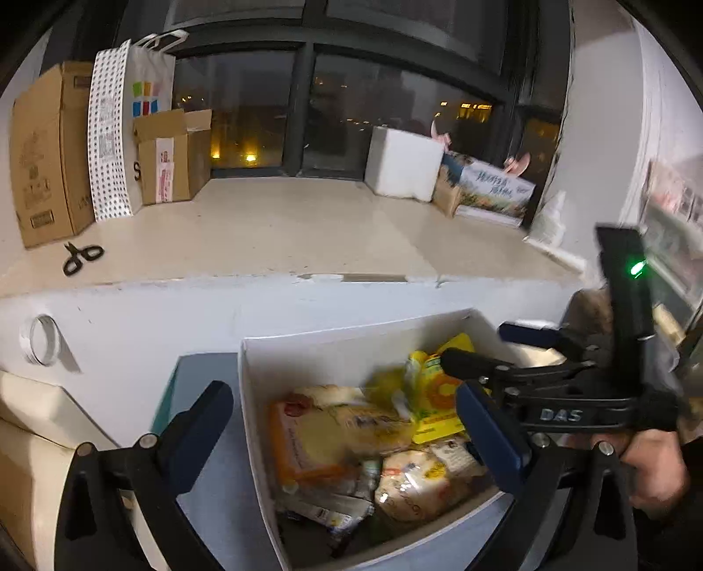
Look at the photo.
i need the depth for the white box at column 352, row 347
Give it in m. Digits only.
0.281
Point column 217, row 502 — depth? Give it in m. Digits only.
0.197
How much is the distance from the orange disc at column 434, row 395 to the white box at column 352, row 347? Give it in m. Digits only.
0.102
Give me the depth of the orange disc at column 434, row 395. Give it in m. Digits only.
0.260
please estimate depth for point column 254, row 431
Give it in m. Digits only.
0.190
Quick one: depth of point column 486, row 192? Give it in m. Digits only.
0.612
